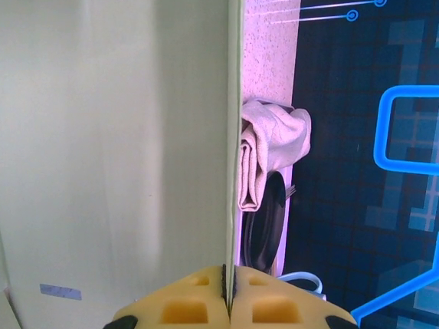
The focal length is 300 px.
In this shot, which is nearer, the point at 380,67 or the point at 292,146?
the point at 292,146

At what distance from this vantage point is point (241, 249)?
1.183ft

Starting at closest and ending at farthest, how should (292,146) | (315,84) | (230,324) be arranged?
(230,324) < (292,146) < (315,84)

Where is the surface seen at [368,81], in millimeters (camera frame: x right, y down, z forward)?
(240, -133, 476)

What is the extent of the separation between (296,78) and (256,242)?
297 millimetres

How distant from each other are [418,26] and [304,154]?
252 millimetres

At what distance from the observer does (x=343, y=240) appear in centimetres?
51.0

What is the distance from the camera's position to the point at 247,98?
1.162ft

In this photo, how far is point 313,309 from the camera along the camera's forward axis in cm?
6.3

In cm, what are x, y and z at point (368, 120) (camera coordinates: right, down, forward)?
(24.2, -7.1, 48.0)

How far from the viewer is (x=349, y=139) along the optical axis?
0.495m

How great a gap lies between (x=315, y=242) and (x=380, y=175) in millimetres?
158

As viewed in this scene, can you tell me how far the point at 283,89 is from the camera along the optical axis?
0.474m

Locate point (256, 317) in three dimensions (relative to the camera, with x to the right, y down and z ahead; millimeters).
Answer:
(8, 34, 65)

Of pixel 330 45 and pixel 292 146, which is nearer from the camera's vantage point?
pixel 292 146

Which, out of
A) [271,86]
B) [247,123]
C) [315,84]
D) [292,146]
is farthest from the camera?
[315,84]

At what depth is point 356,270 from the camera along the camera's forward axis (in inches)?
19.82

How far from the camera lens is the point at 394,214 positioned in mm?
472

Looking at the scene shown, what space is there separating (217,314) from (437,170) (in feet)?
1.657

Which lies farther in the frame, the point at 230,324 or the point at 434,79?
the point at 434,79

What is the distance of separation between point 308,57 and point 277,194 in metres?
0.248

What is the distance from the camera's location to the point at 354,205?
49.8 cm

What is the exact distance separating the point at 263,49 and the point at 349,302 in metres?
0.444
